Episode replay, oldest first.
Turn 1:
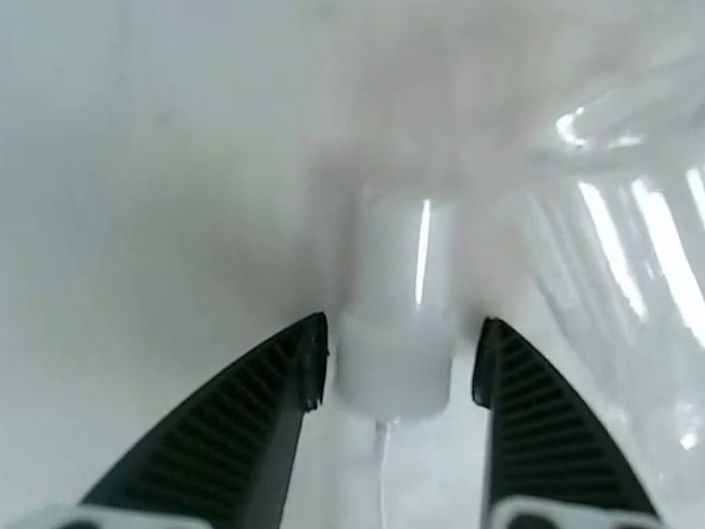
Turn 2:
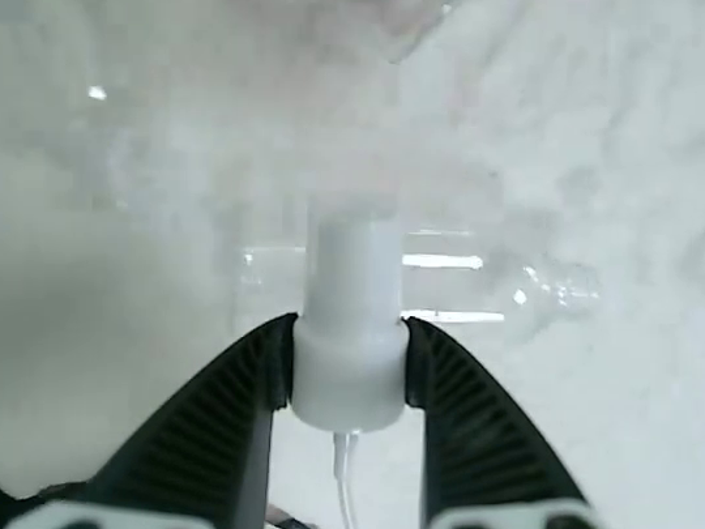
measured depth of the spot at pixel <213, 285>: 8.1 inches.
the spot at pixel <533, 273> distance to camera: 8.2 inches.
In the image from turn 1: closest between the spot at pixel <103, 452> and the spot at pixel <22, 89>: The spot at pixel <22, 89>.
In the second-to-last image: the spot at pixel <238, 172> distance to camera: 5.0 inches.
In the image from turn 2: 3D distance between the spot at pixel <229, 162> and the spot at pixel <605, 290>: 5.5 inches.
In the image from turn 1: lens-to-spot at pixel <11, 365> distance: 5.6 inches.
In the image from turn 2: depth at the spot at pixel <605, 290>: 8.3 inches.
